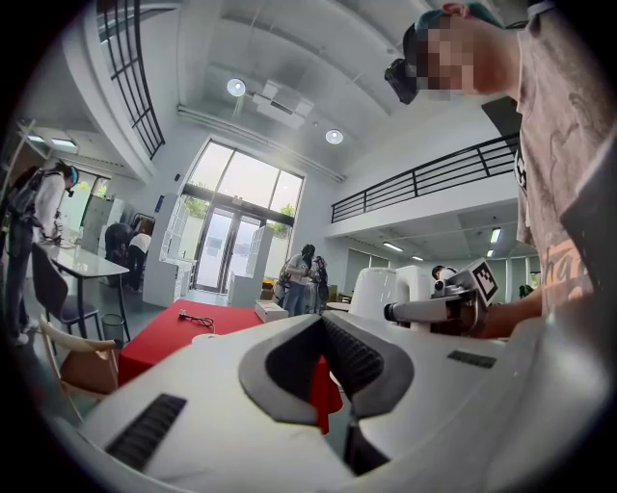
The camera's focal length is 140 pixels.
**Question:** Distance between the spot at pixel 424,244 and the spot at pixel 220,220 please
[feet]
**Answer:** approximately 19.3 feet

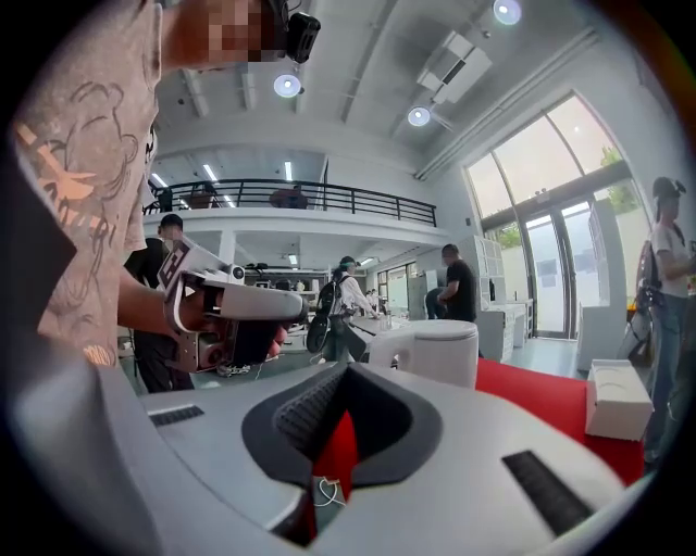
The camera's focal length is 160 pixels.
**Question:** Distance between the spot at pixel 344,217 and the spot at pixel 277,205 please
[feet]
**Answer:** approximately 4.8 feet

